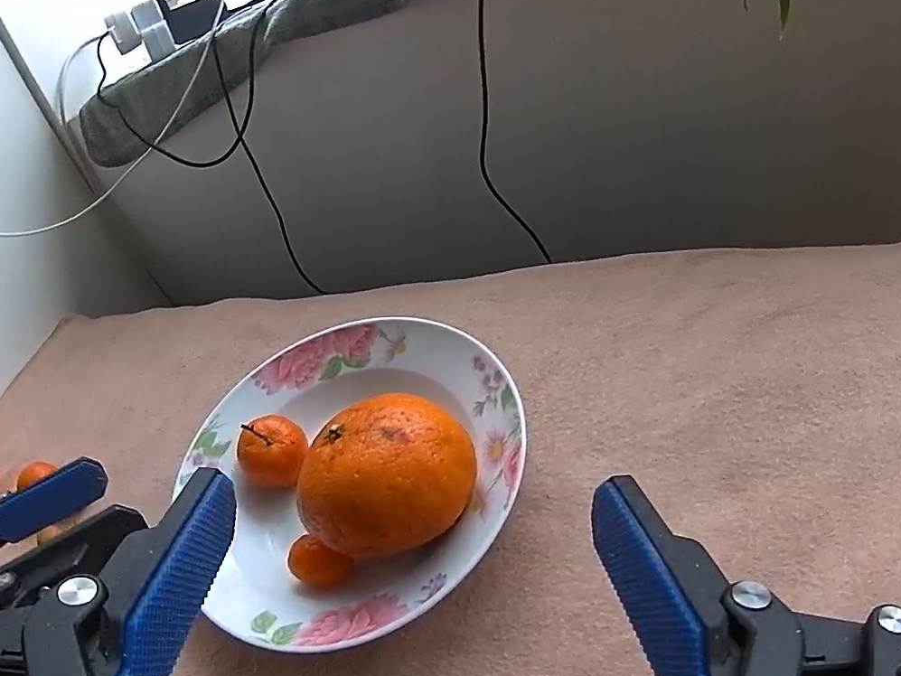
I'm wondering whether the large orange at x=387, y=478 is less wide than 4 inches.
yes

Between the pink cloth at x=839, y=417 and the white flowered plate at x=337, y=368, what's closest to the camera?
the pink cloth

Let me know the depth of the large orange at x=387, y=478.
approx. 188 millimeters

